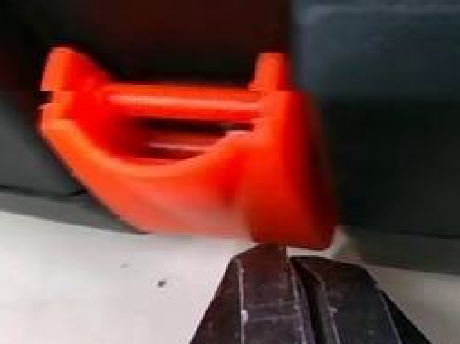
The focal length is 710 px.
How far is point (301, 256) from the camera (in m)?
0.091
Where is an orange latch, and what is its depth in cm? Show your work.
Position in the image: (196, 160)
Edges: (49, 144), (311, 150)
Size in pixels = √((311 − 49)² + (150 − 144)²) = 262 px
Real size ≈ 2.7 cm
Depth = focal length × real size / size in pixels = 710 × 2.7 / 262 = 7.3 cm
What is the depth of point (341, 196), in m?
0.076
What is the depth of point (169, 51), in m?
0.069
